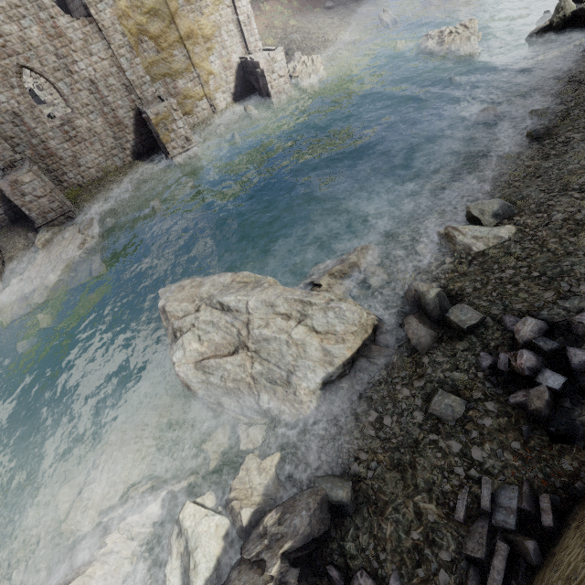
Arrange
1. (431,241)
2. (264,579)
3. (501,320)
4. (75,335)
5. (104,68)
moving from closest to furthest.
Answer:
1. (264,579)
2. (501,320)
3. (431,241)
4. (75,335)
5. (104,68)

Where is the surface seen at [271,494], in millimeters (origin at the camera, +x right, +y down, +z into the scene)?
(-509, 4988, 7238)

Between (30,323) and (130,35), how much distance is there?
19260 millimetres

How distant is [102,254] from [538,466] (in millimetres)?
21079

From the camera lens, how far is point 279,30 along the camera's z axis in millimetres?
28547

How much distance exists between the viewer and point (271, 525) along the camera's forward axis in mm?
6375

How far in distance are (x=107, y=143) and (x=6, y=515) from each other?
22.2 m

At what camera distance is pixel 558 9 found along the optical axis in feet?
52.9

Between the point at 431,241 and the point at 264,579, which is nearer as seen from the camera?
the point at 264,579

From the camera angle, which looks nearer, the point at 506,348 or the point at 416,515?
the point at 416,515

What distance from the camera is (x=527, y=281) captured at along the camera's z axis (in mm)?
7785

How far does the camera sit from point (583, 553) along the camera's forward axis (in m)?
3.70

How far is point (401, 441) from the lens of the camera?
6.80 metres

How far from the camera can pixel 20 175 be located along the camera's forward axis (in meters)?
17.5

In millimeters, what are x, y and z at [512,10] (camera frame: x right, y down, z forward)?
(17897, -22957, 23812)

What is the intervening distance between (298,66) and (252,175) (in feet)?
40.8

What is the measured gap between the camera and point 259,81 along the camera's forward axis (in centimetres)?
2341

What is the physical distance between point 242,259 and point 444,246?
953 centimetres

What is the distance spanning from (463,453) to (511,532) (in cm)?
135

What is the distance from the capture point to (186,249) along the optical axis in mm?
17078

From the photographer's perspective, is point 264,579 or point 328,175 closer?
point 264,579

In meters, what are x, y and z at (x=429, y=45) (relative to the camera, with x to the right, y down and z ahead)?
(9.75, -17.65, 20.88)

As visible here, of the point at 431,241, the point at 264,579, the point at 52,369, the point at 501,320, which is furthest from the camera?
the point at 52,369
